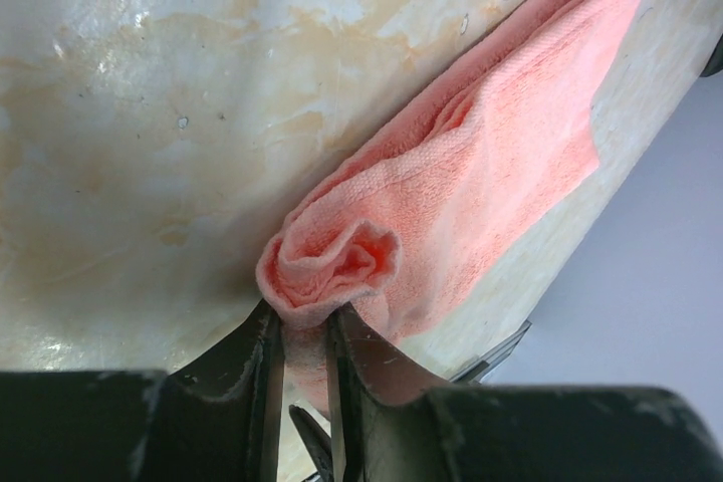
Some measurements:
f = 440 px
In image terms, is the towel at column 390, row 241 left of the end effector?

no

